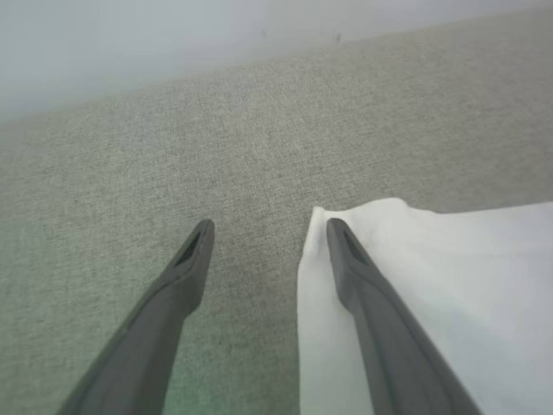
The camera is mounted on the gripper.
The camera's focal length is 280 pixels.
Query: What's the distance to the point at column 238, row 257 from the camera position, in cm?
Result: 11.2
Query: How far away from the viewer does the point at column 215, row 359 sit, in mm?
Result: 94
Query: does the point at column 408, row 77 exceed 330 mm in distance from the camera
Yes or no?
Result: No.
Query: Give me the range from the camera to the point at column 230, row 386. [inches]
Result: 3.6
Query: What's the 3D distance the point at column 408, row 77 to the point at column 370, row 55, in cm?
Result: 3.2
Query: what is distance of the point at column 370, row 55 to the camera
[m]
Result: 0.191
